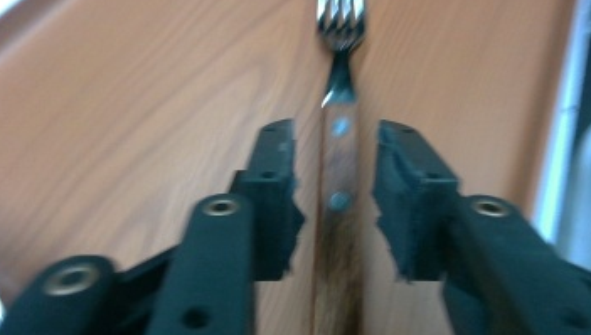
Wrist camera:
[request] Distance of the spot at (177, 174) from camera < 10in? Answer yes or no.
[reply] yes
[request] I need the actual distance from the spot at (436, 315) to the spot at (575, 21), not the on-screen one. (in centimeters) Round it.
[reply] about 15cm
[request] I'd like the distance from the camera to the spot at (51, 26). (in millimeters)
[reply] about 203mm
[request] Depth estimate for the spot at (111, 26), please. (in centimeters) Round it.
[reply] about 20cm
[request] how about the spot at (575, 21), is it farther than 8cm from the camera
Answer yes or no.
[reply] yes
